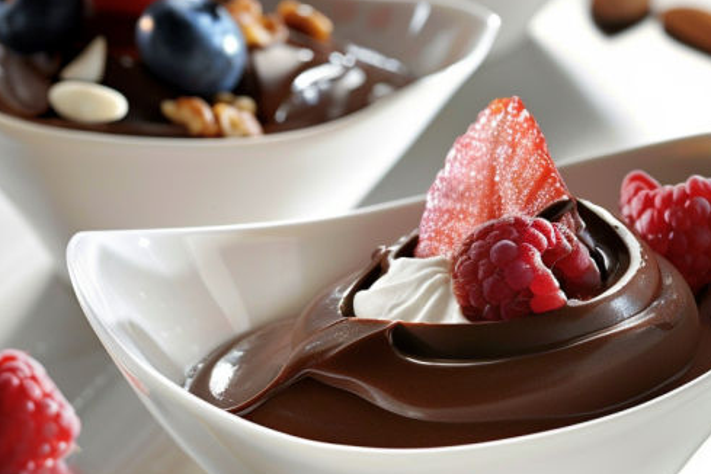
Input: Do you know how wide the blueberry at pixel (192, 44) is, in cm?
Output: 1.7 cm
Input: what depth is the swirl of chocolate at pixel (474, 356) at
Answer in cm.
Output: 31.3 cm
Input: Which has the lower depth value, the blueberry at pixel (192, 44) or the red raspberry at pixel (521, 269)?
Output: The red raspberry
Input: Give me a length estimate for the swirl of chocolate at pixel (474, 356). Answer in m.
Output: 0.074 m
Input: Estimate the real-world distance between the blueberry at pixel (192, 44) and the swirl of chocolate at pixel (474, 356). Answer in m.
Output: 0.110 m
